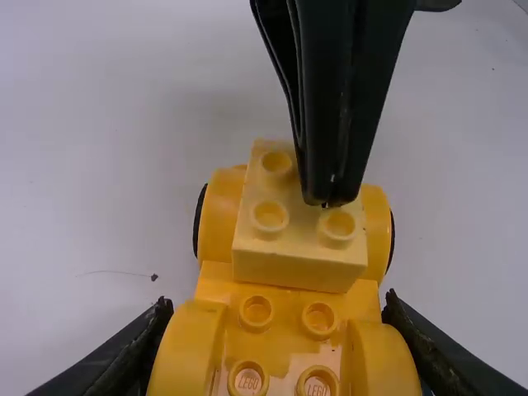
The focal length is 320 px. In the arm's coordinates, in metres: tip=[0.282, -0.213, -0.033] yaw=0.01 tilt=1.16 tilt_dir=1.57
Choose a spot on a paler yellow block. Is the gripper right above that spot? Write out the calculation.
Paler yellow block: at (299, 269)
Where the gripper would land: (272, 318)
Offset right in the image ≈ 0.007 m
Offset up in the image ≈ 0.005 m
Image right, in the arm's axes = (cos(yaw), sin(yaw)) = (cos(0.01), sin(0.01)) = (1.000, 0.010)
Image up, in the arm's axes = (-sin(yaw), cos(yaw)) = (-0.010, 1.000)
Move = offset right × image right + offset up × image up = 0.007 × (1.000, 0.010) + 0.005 × (-0.010, 1.000) = (0.007, 0.005) m
Target = tip + move = (0.282, -0.213) + (0.007, 0.005) = (0.289, -0.208) m
Distance to move = √(0.007² + 0.005²) = 0.009 m
Lined up (within 0.02 m)? 0.009 < 0.02, so yes
